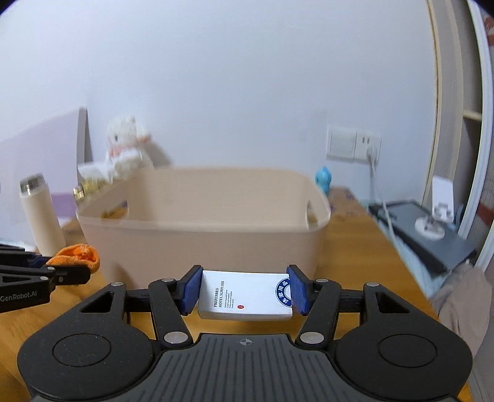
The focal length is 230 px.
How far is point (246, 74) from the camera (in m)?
0.539
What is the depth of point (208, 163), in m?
0.662
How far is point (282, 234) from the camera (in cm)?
19.1
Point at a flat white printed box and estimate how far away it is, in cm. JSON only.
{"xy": [247, 295], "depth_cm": 12.3}
